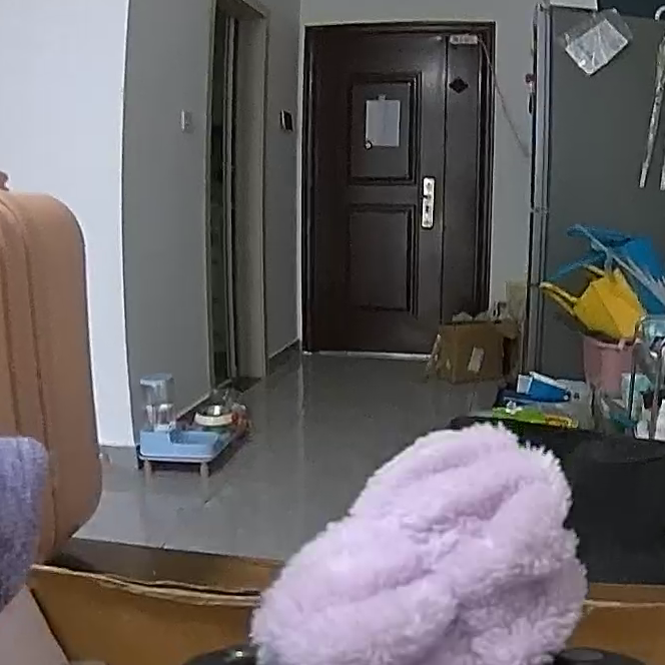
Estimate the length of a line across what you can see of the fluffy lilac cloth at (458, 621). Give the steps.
Actual size ~ 4.8 cm
Edges: (258, 657), (583, 600)
Apparent size = sqrt((583 - 258)**2 + (657 - 600)**2) = 330 px
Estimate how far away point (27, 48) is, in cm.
222.1
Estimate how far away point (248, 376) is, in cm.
384.6
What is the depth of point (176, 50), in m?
2.621
